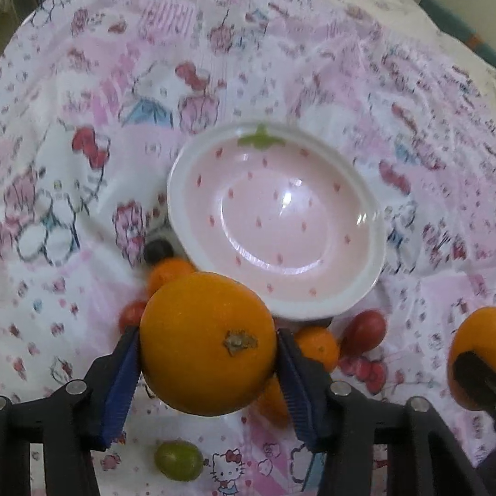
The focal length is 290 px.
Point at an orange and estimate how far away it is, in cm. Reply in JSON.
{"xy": [206, 332], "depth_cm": 9.2}
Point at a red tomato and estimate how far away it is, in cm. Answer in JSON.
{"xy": [366, 332], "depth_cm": 19.5}
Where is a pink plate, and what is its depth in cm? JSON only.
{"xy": [268, 209], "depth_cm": 24.9}
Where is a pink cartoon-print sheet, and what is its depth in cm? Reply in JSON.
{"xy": [135, 58], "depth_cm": 28.9}
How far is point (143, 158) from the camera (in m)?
0.234
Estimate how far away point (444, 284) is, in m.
0.242
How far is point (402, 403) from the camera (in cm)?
18.4
